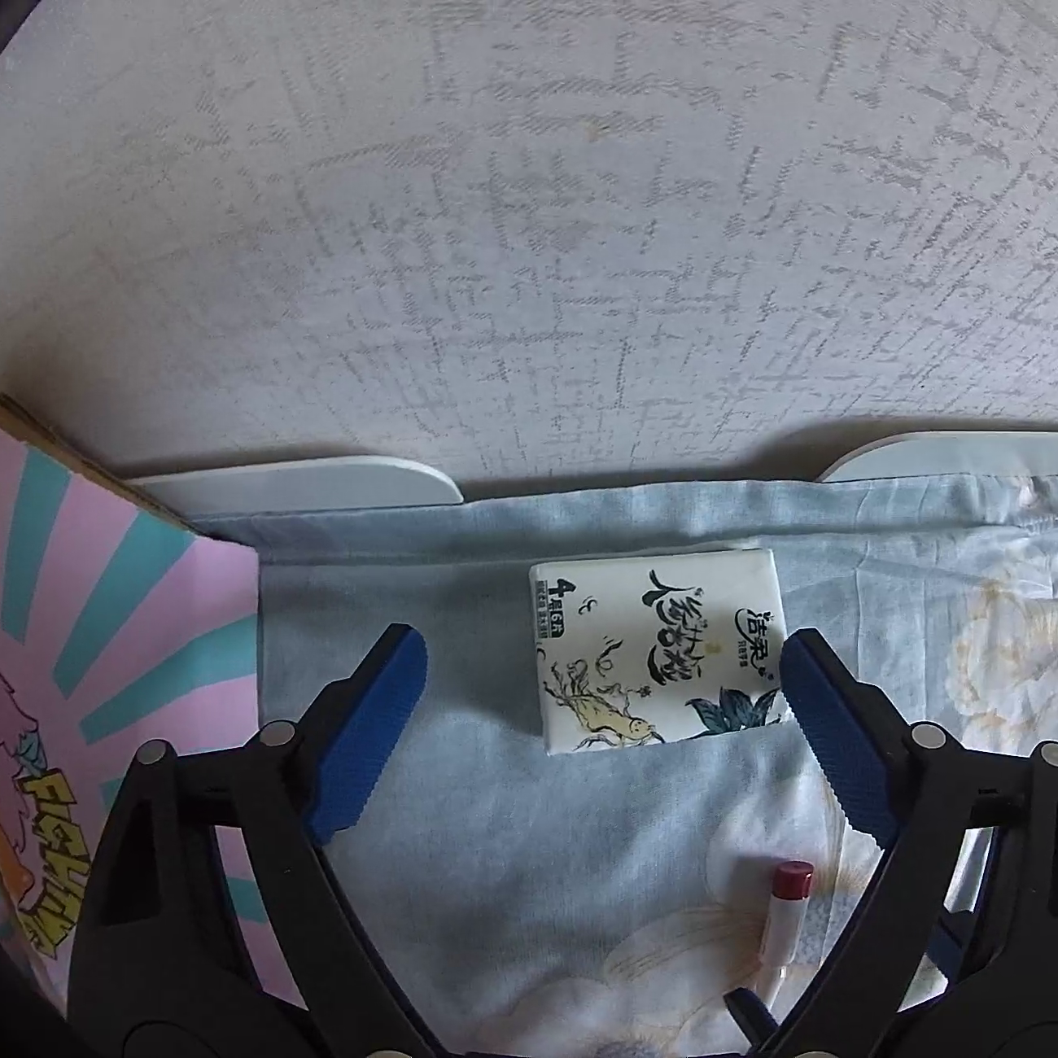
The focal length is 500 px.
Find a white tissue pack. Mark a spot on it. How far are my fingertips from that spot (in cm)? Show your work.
Where the fingertips would meet: pixel (600, 655), depth: about 13.1 cm
White tissue pack: pixel (661, 648), depth: about 11.2 cm
Ahead = object depth - fingertip depth = 11.2 - 13.1 = -1.9 cm
Right of the fingertips: about 1.4 cm
Down from the fingertips: about -0.6 cm
Total distance = sqrt(ahead^2 + right^2 + down^2) = sqrt((-1.9)^2 + 1.4^2 + (-0.6)^2) = 2.4 cm
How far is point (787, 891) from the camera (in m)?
0.113
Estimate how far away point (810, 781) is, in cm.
12.8
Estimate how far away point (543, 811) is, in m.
0.135
